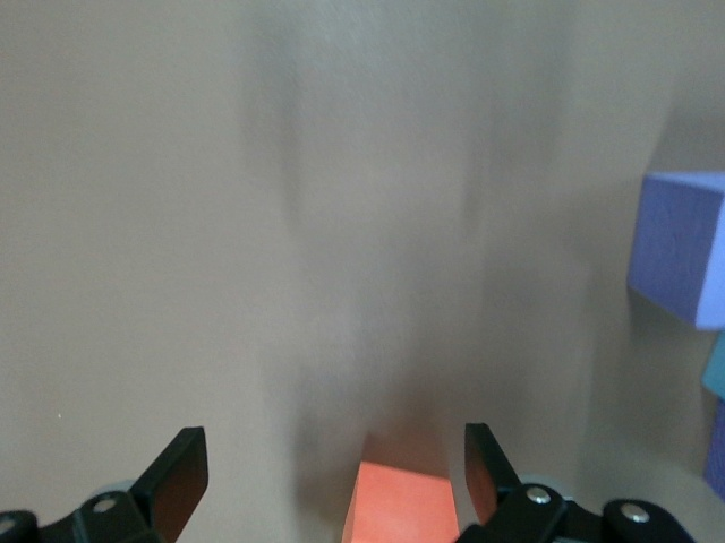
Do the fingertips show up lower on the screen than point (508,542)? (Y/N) N
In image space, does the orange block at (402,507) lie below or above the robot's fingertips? below
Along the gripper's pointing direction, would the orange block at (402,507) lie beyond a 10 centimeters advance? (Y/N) N
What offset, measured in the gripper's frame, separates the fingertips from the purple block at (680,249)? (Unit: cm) 15.2 centimeters right, 6.6 centimeters up, 3.7 centimeters forward
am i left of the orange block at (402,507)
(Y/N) Y
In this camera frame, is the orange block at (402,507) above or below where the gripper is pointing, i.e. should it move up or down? down
